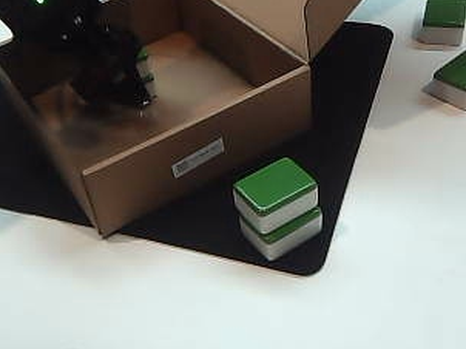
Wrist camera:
Input: Is the green tile at (272,187) small enough across to fit a 7 cm opening?
Output: Yes.
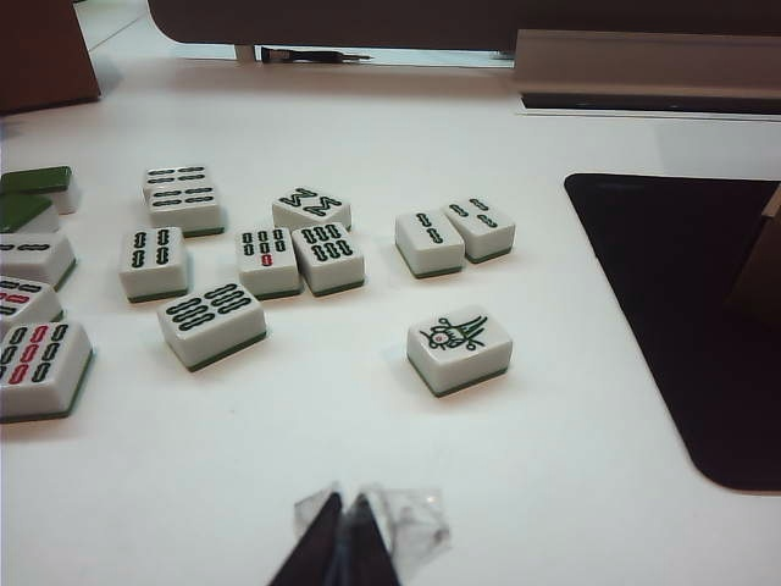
Input: Is the mahjong tile at (459,348) small enough across to fit a 3 cm opening?
Output: No.
